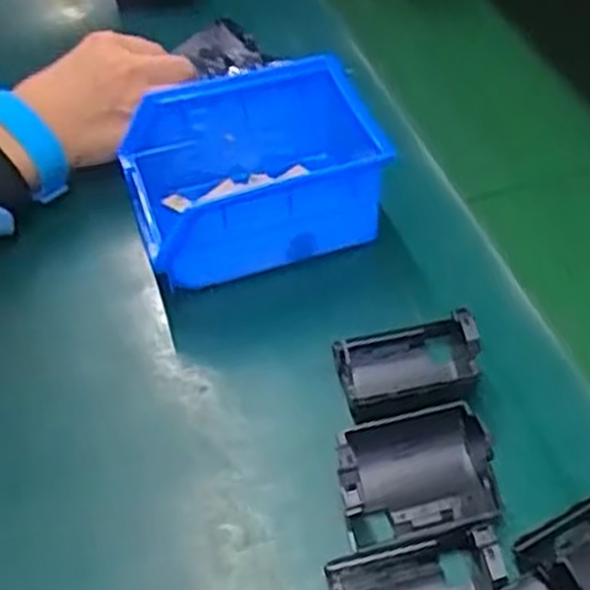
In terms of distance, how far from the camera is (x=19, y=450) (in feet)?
1.493

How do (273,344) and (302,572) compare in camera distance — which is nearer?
(302,572)

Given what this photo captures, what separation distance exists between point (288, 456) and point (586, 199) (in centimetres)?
28.4

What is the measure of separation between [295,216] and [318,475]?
148 mm

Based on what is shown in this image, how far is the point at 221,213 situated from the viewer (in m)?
0.457

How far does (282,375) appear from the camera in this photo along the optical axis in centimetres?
46.3

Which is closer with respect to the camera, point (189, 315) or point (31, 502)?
point (31, 502)

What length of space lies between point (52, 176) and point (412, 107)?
39.7 cm

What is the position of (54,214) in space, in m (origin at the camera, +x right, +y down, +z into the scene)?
(-0.152, -0.051, 0.573)

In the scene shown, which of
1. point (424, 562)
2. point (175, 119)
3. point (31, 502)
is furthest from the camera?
point (175, 119)

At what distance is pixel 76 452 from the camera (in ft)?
1.472

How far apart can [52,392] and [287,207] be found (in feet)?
0.519

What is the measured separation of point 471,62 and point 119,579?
570 millimetres

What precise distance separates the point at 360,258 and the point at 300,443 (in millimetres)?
136

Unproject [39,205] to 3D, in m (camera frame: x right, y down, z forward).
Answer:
(-0.160, -0.056, 0.570)

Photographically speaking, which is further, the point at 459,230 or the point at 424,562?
the point at 459,230

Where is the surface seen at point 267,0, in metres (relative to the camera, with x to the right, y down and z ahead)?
(-0.023, -0.252, 0.749)

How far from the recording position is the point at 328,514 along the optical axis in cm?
39.8

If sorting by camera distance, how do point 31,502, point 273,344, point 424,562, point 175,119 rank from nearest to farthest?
point 424,562, point 31,502, point 273,344, point 175,119

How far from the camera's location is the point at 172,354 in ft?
1.578

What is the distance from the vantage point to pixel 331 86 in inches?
21.20

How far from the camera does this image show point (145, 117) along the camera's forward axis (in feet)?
1.737

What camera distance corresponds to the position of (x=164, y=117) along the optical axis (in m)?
0.530
